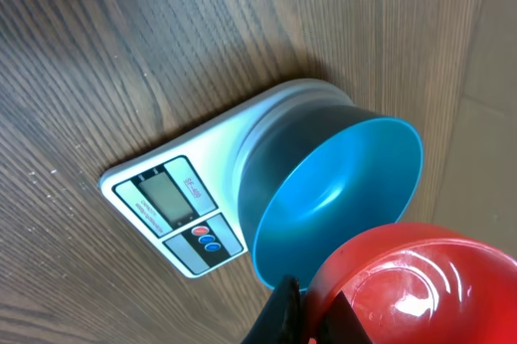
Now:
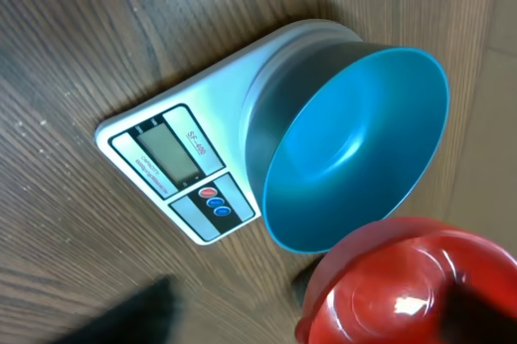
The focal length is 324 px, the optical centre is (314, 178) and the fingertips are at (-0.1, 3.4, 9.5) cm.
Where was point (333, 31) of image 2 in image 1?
[323, 90]
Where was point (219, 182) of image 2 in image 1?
[211, 221]
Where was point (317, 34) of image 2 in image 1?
[309, 93]
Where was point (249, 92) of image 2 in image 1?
[244, 143]
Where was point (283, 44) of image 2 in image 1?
[278, 101]
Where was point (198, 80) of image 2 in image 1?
[198, 133]
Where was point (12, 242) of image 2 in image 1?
[12, 278]
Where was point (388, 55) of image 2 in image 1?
[372, 124]
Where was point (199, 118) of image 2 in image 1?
[196, 167]
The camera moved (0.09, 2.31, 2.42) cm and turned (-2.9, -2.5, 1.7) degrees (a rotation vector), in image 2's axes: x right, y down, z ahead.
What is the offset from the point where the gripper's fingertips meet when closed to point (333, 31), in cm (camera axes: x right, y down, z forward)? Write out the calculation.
Match in image 1: (323, 90)
Lens distortion: small
Without the rotation = (323, 90) rotated by (2.9, 2.5, -1.7) degrees = (335, 71)
Shift in y = 71 - 31 = 40 px
Pixels from centre = 71 - 178 = -107 px
Depth = (focal length * move down - pixels from centre * move ahead) / shift = (324 * 2.31 - (-107) * 2.42) / 40 = (748.44 - (-258.94)) / 40 = 1007.38 / 40 = 25.2 cm
Right of the camera = (x - centre x) * depth / focal length = (333 - 314) * 25.2 / 324 = 1.5 cm
Down from the camera = (y - centre y) * depth / focal length = (31 - 178) * 25.2 / 324 = -11.4 cm
Offset = (right, down, depth) - fingertips = (1.5, -11.4, 25.2) - (-0.1, 3.4, 9.5) = (1.6, -14.8, 15.7) cm
Would the fingertips close on that exact spot? no
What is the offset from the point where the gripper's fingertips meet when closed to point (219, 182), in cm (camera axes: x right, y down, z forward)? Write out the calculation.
Match in image 1: (211, 221)
Lens distortion: small
Without the rotation = (211, 221) rotated by (2.9, 2.5, -1.7) degrees = (228, 207)
Shift in y = 207 - 182 = 25 px
Pixels from centre = 207 - 178 = 29 px
Depth = (focal length * move down - pixels from centre * move ahead) / shift = (324 * 2.31 - 29 * 2.42) / 25 = (748.44 - 70.18) / 25 = 678.26 / 25 = 27.1 cm
Right of the camera = (x - centre x) * depth / focal length = (219 - 314) * 27.1 / 324 = -7.9 cm
Down from the camera = (y - centre y) * depth / focal length = (182 - 178) * 27.1 / 324 = 0.3 cm
Offset = (right, down, depth) - fingertips = (-7.9, 0.3, 27.1) - (-0.1, 3.4, 9.5) = (-7.8, -3.1, 17.6) cm
Would the fingertips close on that exact spot? no
